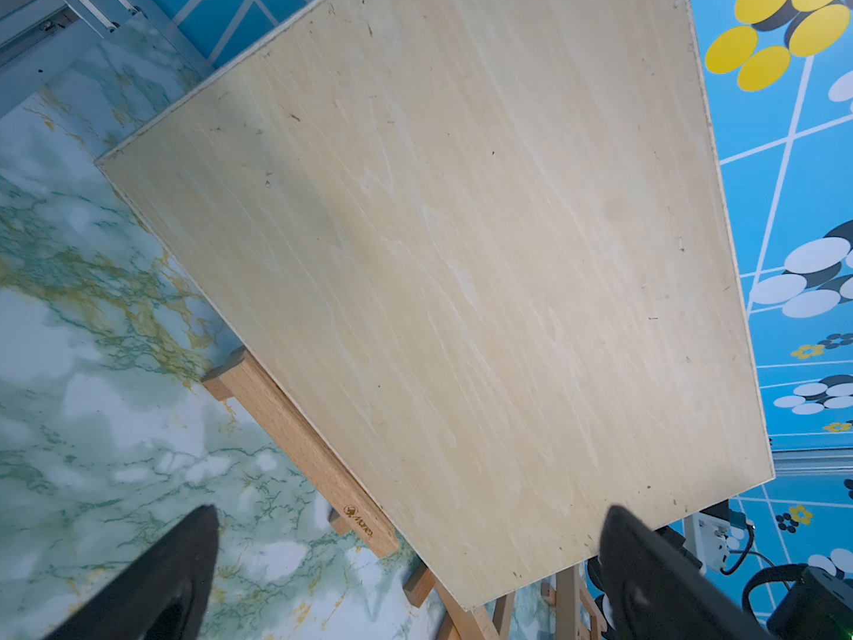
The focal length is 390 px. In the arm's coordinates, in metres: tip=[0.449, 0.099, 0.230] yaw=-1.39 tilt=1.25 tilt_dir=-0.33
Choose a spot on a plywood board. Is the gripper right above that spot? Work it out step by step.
Plywood board: pixel (431, 194)
Going straight down, the gripper lands at: (60, 535)
Error right in the image ≈ 0.054 m
Error up in the image ≈ 0.152 m
Image right, in the arm's axes = (cos(yaw), sin(yaw)) = (cos(-1.39), sin(-1.39)) = (0.180, -0.984)
Image up, in the arm's axes = (-sin(yaw), cos(yaw)) = (0.984, 0.180)
Move = error right × image right + error up × image up = 0.054 × (0.180, -0.984) + 0.152 × (0.984, 0.180) = (0.159, -0.026) m
New position = tip + move = (0.449, 0.099) + (0.159, -0.026) = (0.608, 0.073) m
Length of the move = √(0.159² + (-0.026)²) = 0.161 m
Lined up (within 0.02 m)? 0.161 ≥ 0.02, so no
